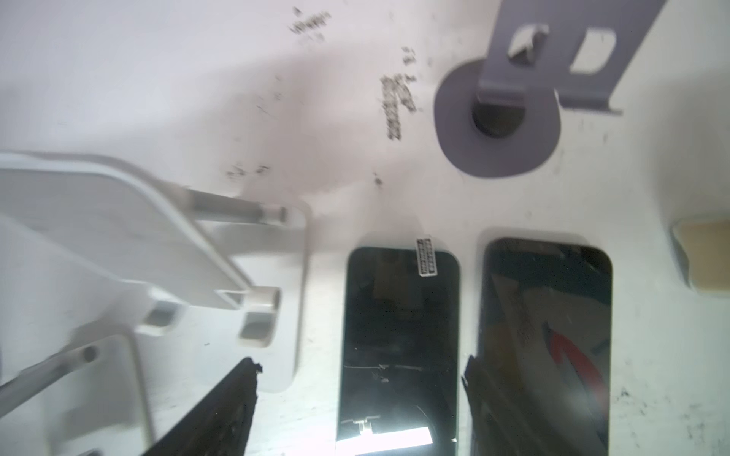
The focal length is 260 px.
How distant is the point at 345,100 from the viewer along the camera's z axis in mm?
187

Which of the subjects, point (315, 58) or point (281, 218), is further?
point (315, 58)

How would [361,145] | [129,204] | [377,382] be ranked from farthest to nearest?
[361,145] → [377,382] → [129,204]

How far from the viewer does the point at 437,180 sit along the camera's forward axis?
6.90 inches

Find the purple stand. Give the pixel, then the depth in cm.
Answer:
[497, 126], 17.1 cm

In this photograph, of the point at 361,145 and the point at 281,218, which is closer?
the point at 281,218

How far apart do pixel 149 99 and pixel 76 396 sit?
0.670ft

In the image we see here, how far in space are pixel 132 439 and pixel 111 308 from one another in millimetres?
82

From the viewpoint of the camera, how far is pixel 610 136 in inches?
6.68

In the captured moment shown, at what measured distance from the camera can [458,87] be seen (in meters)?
0.18

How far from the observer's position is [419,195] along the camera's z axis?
0.17m

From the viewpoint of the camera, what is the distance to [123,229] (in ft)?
0.24

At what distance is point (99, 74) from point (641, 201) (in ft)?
1.33

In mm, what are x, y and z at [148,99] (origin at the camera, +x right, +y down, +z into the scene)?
(-169, -91, 200)

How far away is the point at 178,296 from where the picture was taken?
0.403 ft

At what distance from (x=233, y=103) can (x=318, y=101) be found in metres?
0.07

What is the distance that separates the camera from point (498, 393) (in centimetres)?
7.3

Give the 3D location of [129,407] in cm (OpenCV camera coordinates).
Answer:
(-15.3, 11.2, 16.7)
